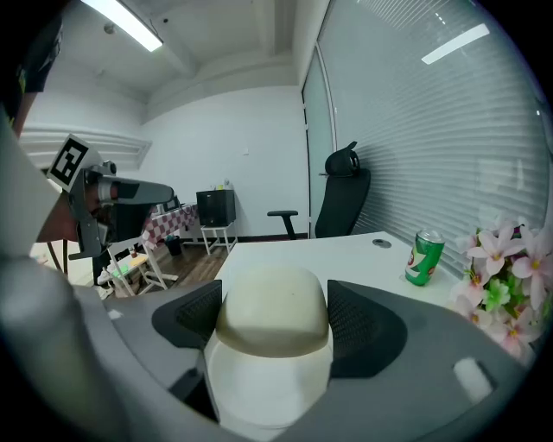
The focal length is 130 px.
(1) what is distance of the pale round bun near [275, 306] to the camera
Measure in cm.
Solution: 6.2 centimeters
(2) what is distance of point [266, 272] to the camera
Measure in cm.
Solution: 8.5 centimeters
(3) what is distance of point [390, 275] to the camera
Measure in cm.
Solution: 23.5 centimeters
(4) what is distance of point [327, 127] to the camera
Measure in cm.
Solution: 97.0 centimeters
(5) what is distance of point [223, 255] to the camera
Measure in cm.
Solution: 178.1 centimeters
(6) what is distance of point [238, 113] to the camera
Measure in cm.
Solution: 157.3 centimeters
